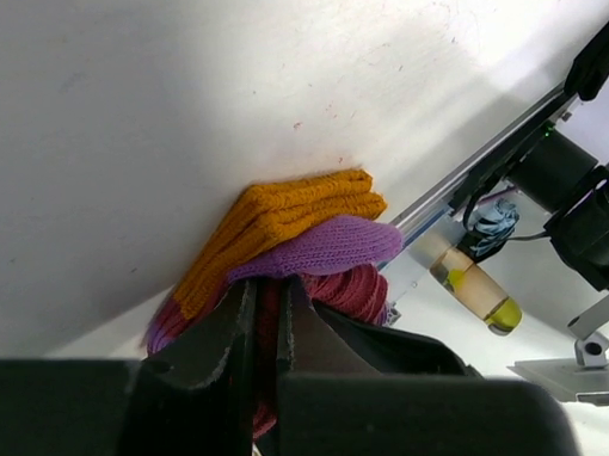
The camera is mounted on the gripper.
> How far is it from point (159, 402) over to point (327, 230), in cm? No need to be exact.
About 11 cm, straight-line.
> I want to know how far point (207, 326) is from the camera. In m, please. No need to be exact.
Looks like 0.10 m.
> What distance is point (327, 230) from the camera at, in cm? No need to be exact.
Point (327, 230) sits about 15 cm away.
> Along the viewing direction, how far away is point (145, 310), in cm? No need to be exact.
14 cm.
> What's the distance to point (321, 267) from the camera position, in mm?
About 145 mm from the camera.
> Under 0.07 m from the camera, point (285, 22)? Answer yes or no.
No.
